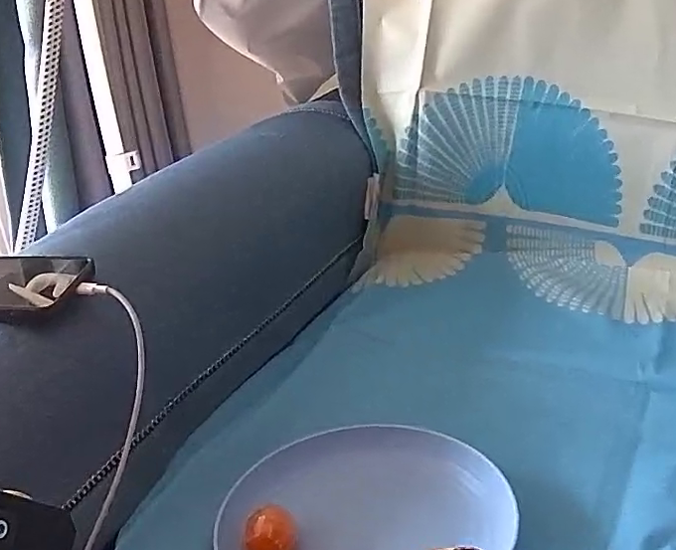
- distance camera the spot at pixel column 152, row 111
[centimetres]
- 124.2 centimetres
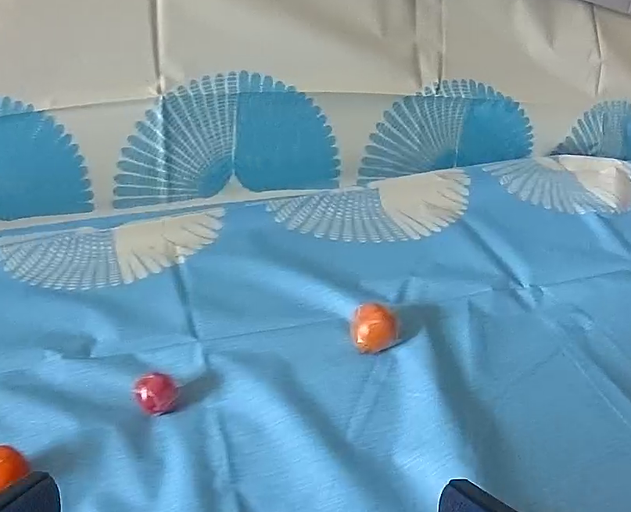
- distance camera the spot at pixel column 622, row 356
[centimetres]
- 46.6 centimetres
